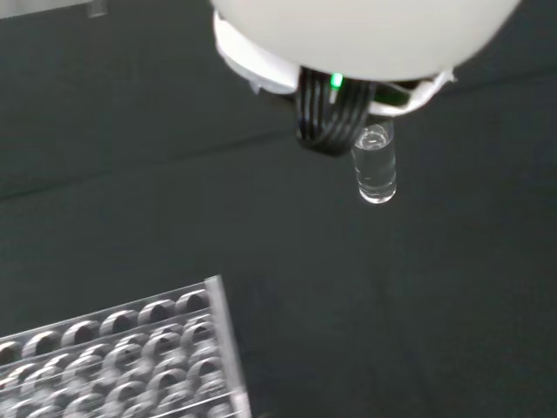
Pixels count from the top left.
Please report the distance between the lens and the rack at (123, 360). [centimetres]
38.9 cm.

Taking the spot at (297, 158) as the closer one, how much farther is the spot at (123, 70)? [centimetres]
9.5 cm.

Measure the straight-line distance from the rack at (123, 360) to the spot at (113, 95). [centimetres]
32.6 cm.

Is the spot at (329, 358) at less than 90 cm from the camera?
Yes.

what is distance of the spot at (19, 132) to the camera
[centimetres]
56.6 cm.

How far is the spot at (113, 95) from where the picture was taken? [centimetres]
59.9 cm.

